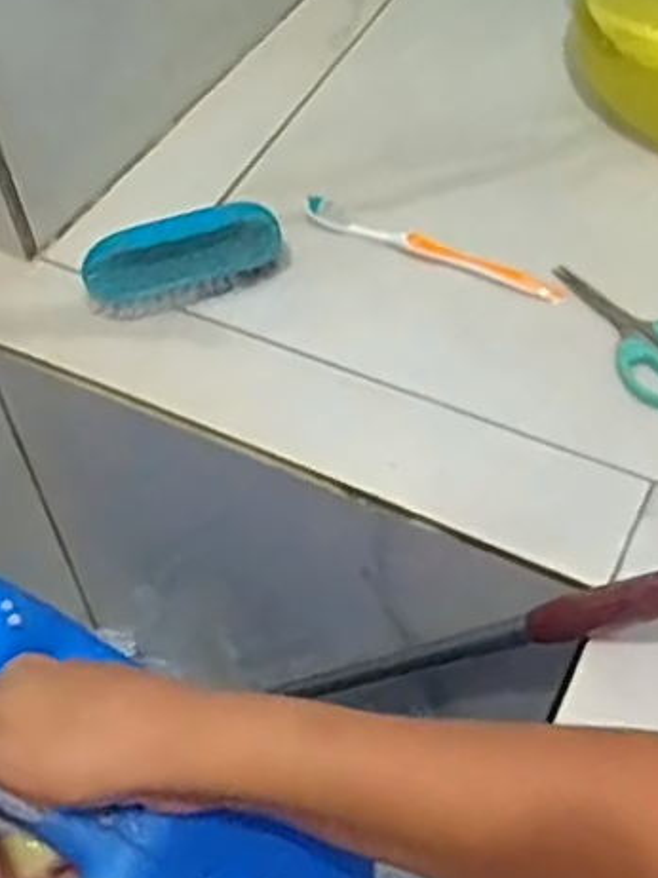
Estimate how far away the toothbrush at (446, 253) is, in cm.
68.9
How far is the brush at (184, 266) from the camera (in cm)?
67.0
